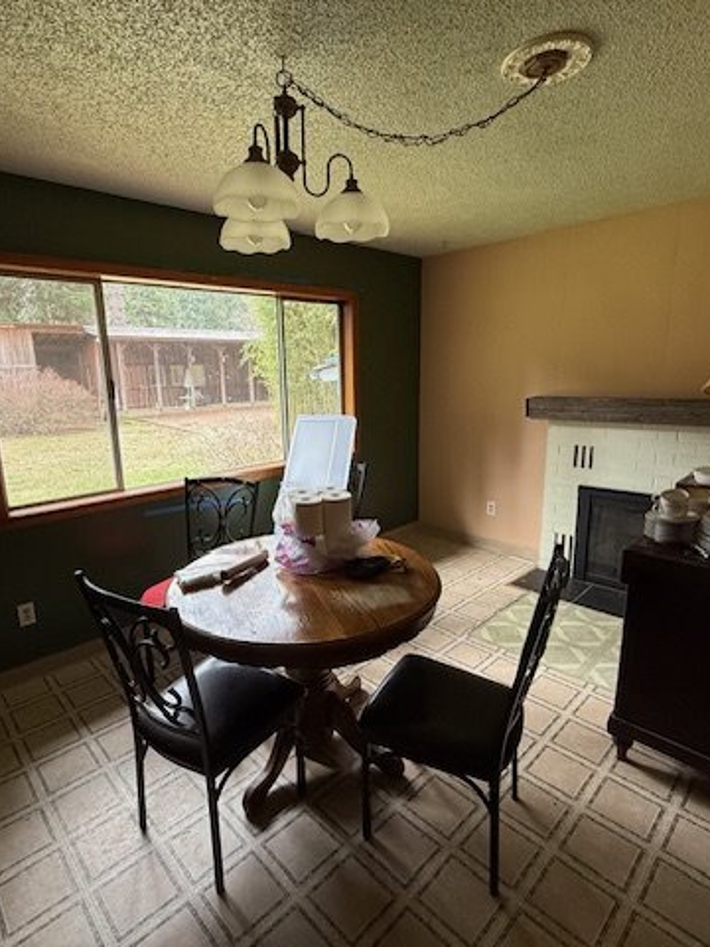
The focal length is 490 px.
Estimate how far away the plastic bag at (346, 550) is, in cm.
175.4
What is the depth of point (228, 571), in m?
1.778
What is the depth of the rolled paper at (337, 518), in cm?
174.3
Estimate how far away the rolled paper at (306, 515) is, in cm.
171.9
